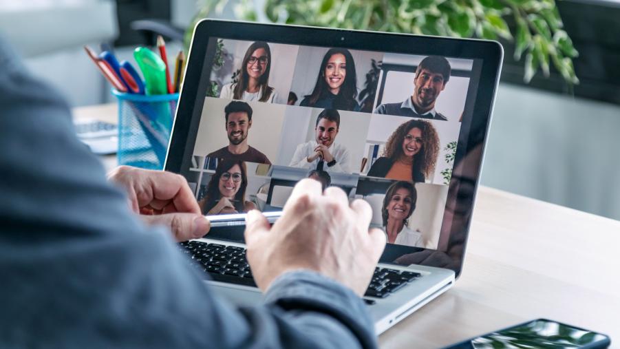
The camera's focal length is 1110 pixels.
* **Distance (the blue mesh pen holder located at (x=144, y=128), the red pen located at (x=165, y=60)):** 0.09 metres.
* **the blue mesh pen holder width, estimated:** 0.09 metres.
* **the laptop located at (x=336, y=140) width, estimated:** 0.33 metres.
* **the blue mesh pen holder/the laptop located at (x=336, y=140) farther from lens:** The blue mesh pen holder.
